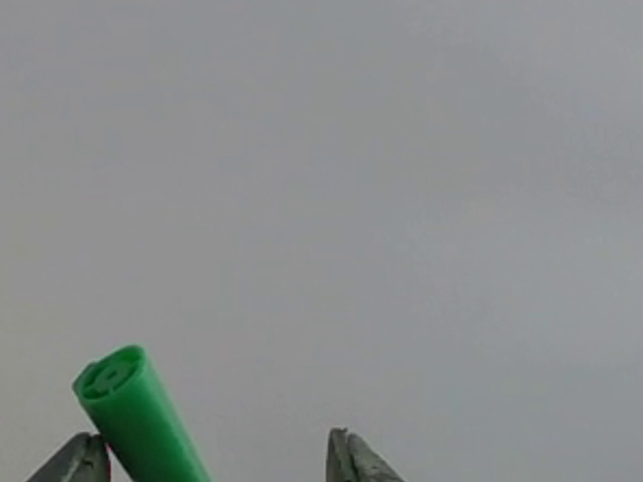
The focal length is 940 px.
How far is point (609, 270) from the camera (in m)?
0.771
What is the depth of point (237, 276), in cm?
77.1
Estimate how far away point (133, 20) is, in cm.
73.6
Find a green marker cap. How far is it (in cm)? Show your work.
Position in the image: (127, 404)
Opposite edges: (127, 469), (187, 435)
Span in pixels = √((187 - 127)² + (469 - 435)²) = 69 px
Real span ≈ 1.1 cm
Distance = focal length · real span / span in pixels = 940 · 1.1 / 69 = 15.0 cm
